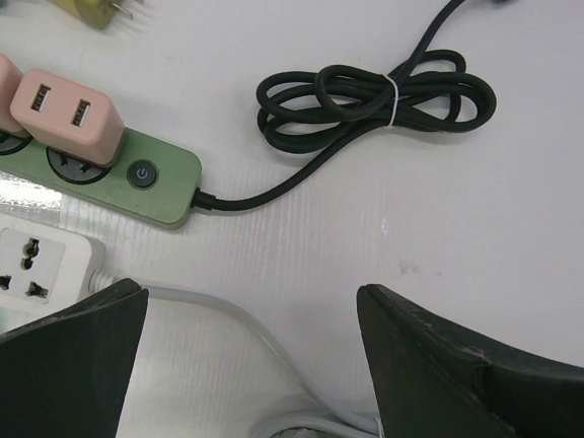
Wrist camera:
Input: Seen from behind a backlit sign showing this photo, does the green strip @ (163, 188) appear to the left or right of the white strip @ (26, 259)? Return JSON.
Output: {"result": "left"}
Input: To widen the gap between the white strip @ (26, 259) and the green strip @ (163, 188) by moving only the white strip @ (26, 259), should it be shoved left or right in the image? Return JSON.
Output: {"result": "left"}
